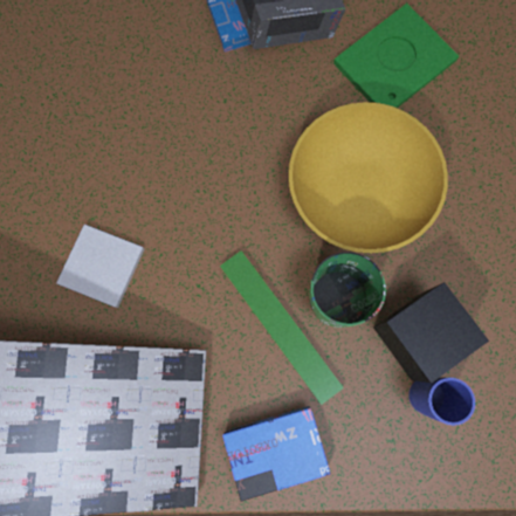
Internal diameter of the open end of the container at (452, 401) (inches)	1.2
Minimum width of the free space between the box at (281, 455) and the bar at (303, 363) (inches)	0.3
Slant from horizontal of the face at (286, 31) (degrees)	90
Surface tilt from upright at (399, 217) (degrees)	53
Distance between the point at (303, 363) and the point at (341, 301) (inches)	2.4
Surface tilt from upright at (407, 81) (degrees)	90
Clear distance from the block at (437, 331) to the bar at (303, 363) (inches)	2.0
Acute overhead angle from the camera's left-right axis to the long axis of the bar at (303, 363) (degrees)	54
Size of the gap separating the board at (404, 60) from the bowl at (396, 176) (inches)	0.9
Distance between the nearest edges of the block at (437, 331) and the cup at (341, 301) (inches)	0.4
